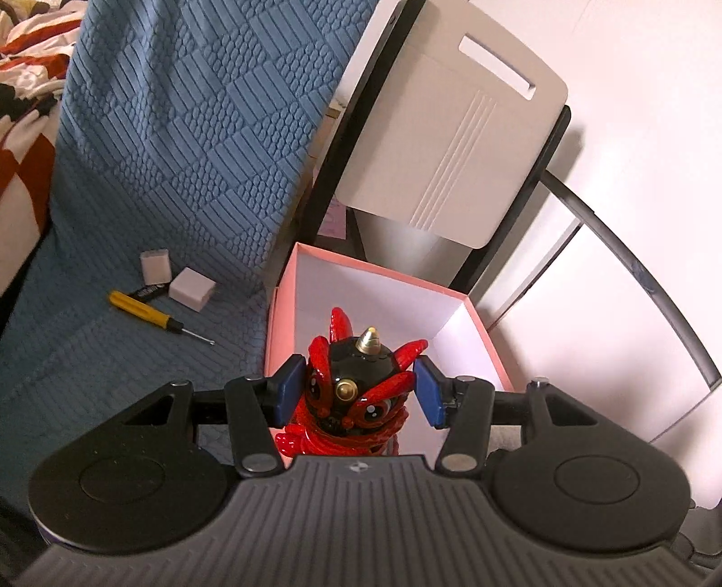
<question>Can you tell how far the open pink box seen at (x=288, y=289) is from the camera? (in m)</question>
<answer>0.421 m</answer>
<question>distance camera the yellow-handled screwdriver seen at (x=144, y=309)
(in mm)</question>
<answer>384 mm</answer>
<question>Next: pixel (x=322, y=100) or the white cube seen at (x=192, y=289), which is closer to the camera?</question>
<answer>pixel (x=322, y=100)</answer>
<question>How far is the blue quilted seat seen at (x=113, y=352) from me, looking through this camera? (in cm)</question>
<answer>33.5 cm</answer>
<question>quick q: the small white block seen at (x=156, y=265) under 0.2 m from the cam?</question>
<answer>no</answer>
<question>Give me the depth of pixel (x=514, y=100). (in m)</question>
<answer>0.412 m</answer>
